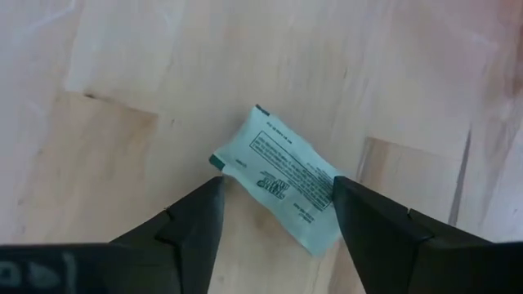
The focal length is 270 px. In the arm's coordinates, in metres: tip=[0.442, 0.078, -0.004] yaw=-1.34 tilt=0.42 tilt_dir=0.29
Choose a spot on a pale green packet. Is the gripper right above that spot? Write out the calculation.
Pale green packet: at (267, 158)
Spot straight below the gripper: (285, 190)
Offset right in the picture ≈ -0.007 m
Offset up in the picture ≈ 0.013 m
Picture right, in the arm's axes = (cos(yaw), sin(yaw)) = (cos(-1.34), sin(-1.34)) = (0.229, -0.973)
Picture up, in the arm's axes = (-sin(yaw), cos(yaw)) = (0.973, 0.229)
Move = offset right × picture right + offset up × picture up = -0.007 × (0.229, -0.973) + 0.013 × (0.973, 0.229) = (0.011, 0.010) m
Target = tip + move = (0.442, 0.078) + (0.011, 0.010) = (0.453, 0.088) m
Length of the move = √(0.011² + 0.010²) = 0.015 m
Lined up (within 0.02 m)? 0.015 < 0.02, so yes
